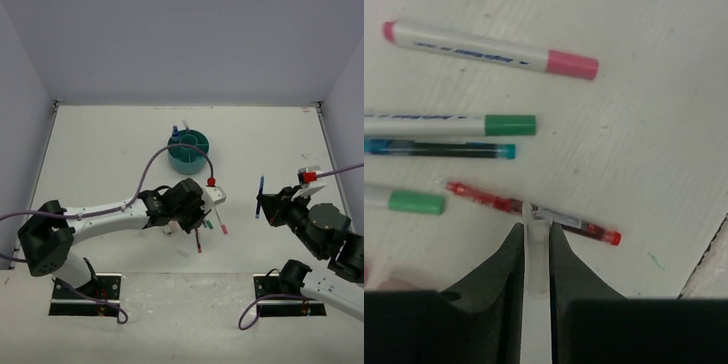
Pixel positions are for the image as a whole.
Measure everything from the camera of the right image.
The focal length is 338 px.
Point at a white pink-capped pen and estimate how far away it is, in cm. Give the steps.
Pixel: (489, 55)
Endpoints: (382, 30), (598, 69)
Apparent span = sqrt((598 - 382)^2 + (69 - 30)^2) = 219 px
Real span: about 12.4 cm
Distance from the camera = focal length * real span / apparent span = 338 * 12.4 / 219 = 19.1 cm
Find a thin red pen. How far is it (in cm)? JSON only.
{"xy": [480, 195], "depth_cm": 20.9}
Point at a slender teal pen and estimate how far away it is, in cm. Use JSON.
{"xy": [414, 149], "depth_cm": 19.8}
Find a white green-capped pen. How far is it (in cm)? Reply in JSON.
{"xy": [428, 123], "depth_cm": 19.5}
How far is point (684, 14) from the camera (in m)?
0.205
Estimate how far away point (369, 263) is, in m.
0.215
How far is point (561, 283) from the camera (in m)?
0.083
